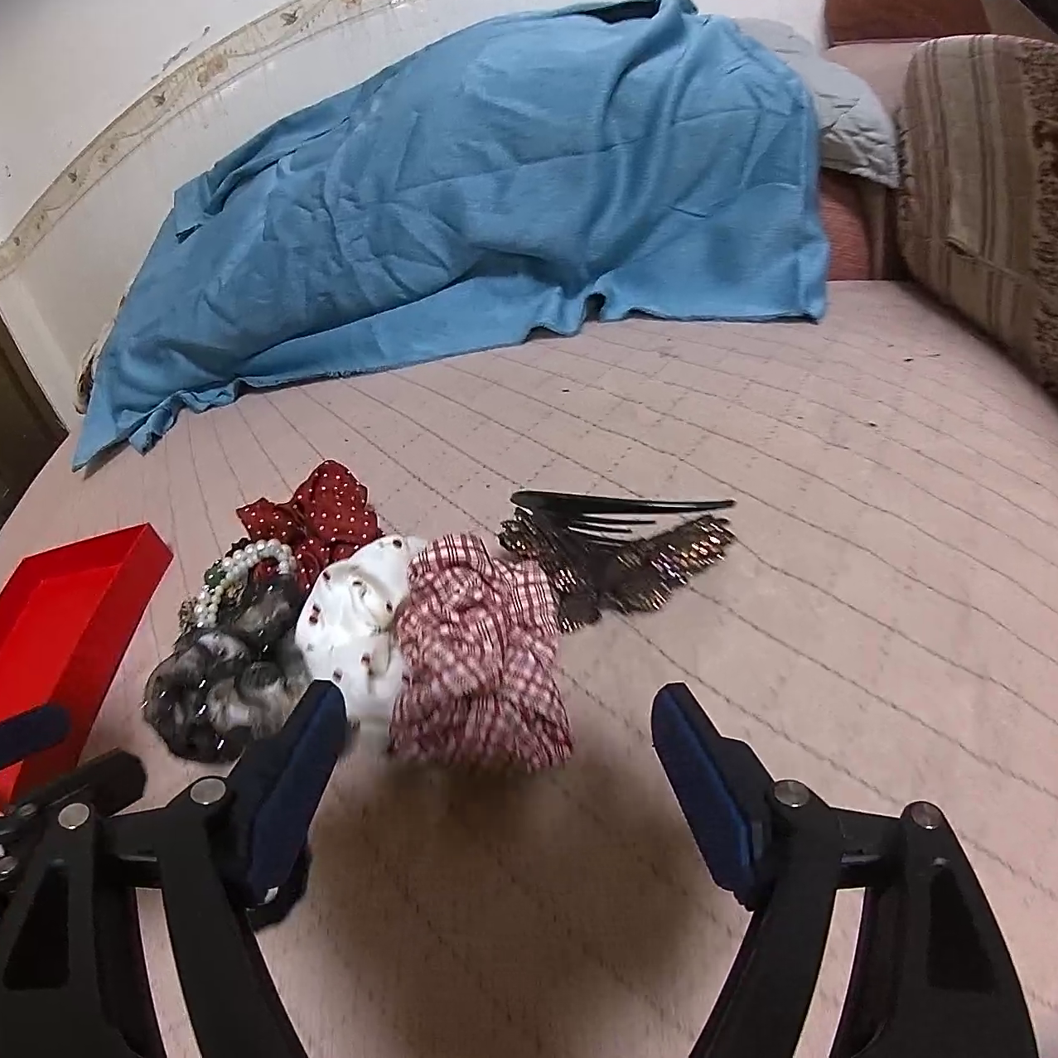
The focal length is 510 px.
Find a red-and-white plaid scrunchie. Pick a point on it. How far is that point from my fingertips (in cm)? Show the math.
Where the fingertips would meet: pixel (501, 693), depth: about 12.9 cm
Red-and-white plaid scrunchie: pixel (475, 625), depth: about 16.0 cm
Forward = object depth - fingertip depth = 16.0 - 12.9 = 3.1 cm
Right of the fingertips: about -0.8 cm
Down from the fingertips: about -1.4 cm
Total distance = sqrt(forward^2 + right^2 + down^2) = sqrt(3.1^2 + (-0.8)^2 + (-1.4)^2) = 3.5 cm
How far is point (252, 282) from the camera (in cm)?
46.4
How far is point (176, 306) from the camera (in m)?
0.502
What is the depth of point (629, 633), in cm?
20.4
